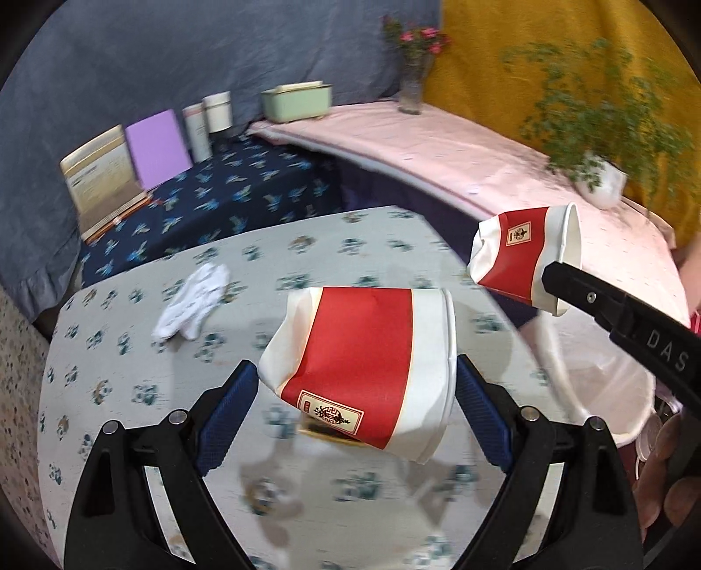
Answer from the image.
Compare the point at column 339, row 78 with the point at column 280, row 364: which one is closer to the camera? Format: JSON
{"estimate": "point at column 280, row 364"}
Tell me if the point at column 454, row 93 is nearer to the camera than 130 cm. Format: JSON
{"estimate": true}
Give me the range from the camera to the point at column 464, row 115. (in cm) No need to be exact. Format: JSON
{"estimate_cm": 91}
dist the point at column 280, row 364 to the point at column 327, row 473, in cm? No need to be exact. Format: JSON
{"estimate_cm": 14}
